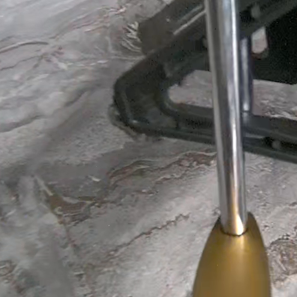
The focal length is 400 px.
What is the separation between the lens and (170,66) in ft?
0.388

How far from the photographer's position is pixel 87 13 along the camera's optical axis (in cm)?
39.6

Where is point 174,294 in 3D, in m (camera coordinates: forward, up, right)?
(0.250, -0.085, 0.017)

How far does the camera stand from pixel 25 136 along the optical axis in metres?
0.320

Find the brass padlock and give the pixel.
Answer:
(229,288)

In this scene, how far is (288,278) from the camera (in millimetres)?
251

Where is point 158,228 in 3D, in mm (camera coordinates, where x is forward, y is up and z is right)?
(276, -51, 8)

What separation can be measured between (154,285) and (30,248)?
0.081 metres

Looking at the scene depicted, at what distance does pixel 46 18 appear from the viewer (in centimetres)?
39.1

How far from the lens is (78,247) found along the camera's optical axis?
0.271 m

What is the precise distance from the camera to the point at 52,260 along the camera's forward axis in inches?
10.50

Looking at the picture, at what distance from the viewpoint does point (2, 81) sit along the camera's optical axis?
350 mm

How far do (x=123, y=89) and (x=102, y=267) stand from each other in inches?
6.34
